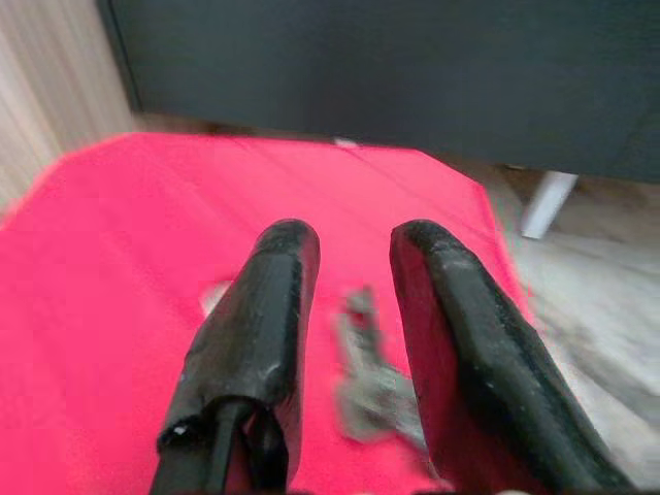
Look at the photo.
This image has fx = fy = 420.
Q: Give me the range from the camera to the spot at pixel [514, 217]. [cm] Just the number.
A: 90.9
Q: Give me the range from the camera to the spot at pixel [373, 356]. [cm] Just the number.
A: 15.8
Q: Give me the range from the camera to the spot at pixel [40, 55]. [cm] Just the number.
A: 51.8
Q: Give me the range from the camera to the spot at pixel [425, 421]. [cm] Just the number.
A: 7.2
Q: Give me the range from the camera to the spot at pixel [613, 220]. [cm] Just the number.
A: 91.1
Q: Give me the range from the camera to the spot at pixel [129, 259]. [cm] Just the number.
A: 19.6
